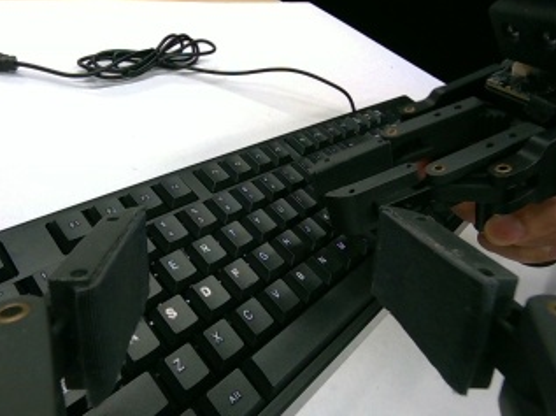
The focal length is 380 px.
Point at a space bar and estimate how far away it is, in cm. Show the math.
Location: (279, 360)
Opposite edges: (303, 313), (328, 340)
Size in the image = √((328 − 303)² + (340 − 313)²) = 37 px
True size ≈ 1.6 cm
Depth = focal length × true size / size in the image = 380 × 1.6 / 37 = 16.4 cm
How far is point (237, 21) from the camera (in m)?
0.476
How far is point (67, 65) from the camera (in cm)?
30.2
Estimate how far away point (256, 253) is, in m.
0.189
